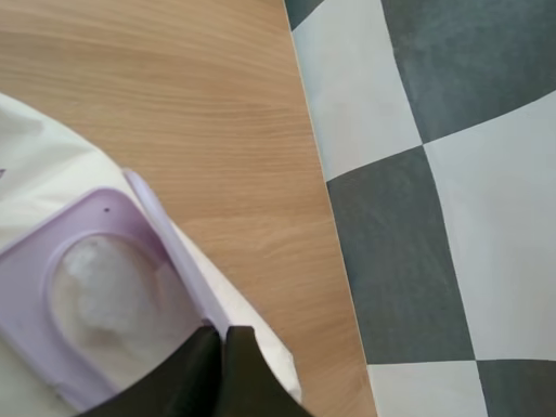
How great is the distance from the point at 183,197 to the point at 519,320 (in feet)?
0.699

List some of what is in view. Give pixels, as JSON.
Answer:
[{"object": "lilac lid", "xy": [169, 250]}]

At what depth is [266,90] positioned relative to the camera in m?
0.315

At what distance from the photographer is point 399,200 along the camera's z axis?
30.7 cm

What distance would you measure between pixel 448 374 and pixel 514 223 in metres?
0.112

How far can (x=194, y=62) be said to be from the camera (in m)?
0.279

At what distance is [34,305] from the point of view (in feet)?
0.387

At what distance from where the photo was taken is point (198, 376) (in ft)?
0.272

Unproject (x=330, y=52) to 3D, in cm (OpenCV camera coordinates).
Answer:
(4.4, -13.1, 36.0)

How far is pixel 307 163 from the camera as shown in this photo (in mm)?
325

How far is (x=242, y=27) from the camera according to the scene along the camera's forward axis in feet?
1.029

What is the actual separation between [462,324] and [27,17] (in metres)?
0.311

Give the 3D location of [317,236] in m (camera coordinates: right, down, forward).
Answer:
(0.029, 0.021, 0.313)

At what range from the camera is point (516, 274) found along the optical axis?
9.81 inches

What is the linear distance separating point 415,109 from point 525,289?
5.45 inches

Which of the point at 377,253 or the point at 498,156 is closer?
the point at 498,156

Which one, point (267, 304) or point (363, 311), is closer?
point (267, 304)

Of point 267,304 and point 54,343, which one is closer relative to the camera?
point 54,343
